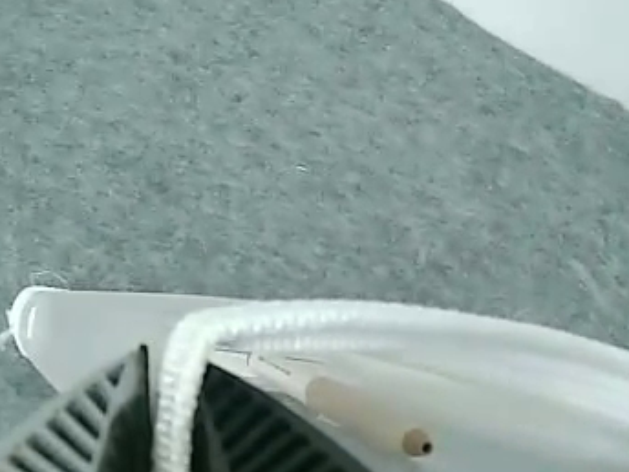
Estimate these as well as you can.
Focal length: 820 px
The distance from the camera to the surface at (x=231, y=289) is 0.339 metres.
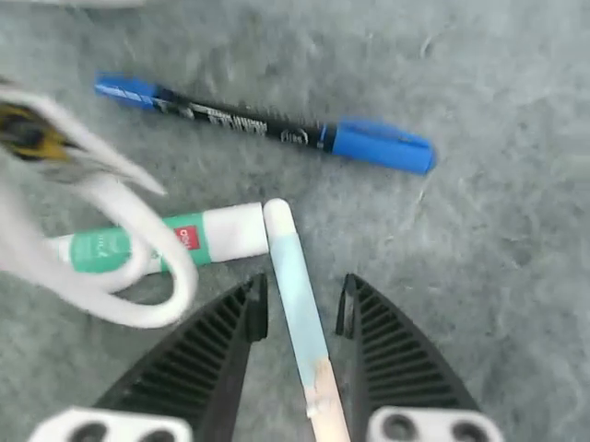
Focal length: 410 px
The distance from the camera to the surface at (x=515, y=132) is 0.182 metres.
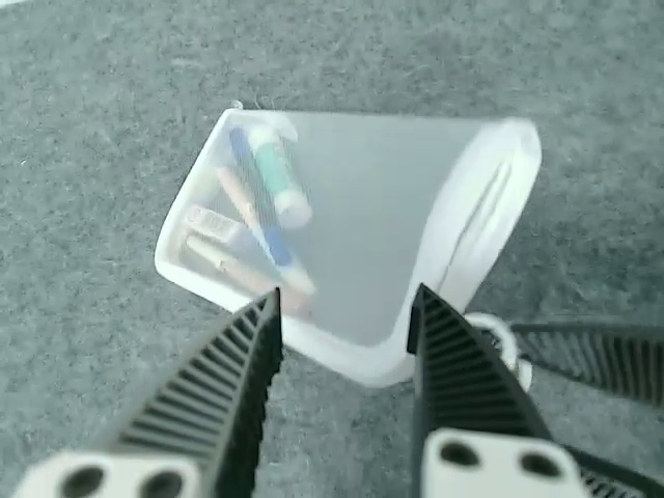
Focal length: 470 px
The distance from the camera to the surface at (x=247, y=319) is 0.121 metres.
